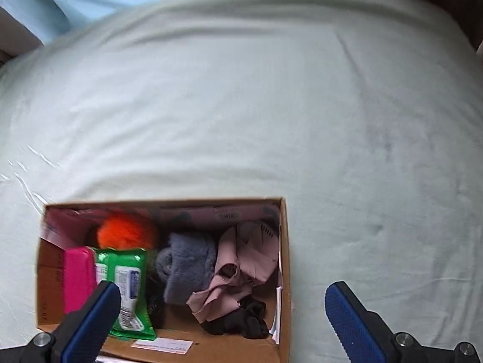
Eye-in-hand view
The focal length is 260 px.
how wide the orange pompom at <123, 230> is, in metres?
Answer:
My estimate is 0.040 metres.
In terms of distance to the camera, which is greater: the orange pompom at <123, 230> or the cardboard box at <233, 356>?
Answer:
The orange pompom is deeper.
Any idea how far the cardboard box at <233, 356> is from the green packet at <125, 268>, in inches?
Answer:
Estimated: 5.6 inches.
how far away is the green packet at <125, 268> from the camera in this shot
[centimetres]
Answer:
It's about 26.1 centimetres away.
